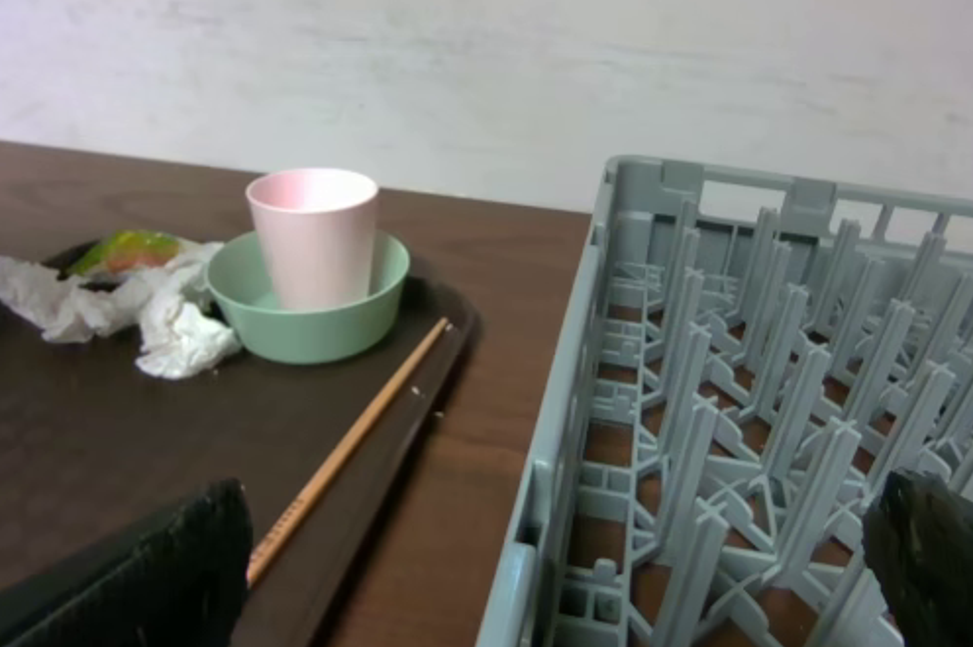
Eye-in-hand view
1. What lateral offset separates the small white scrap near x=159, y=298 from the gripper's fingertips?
Best guess: 8.9 in left.
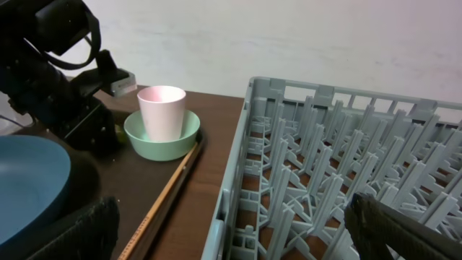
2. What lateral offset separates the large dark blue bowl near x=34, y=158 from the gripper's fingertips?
Best guess: 10.5 in left.
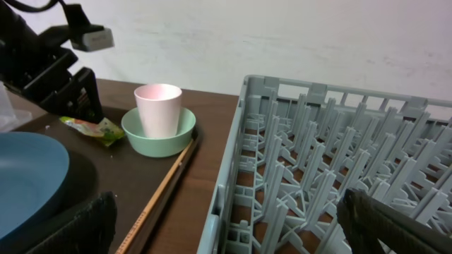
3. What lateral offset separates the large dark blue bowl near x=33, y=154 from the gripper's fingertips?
Best guess: 10.5 in left.
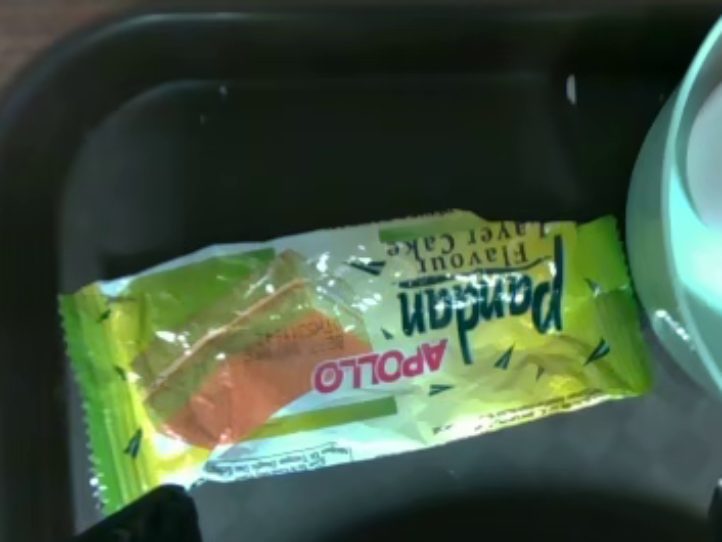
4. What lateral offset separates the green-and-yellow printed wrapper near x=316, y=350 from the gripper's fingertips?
Best guess: 1.2 in left.
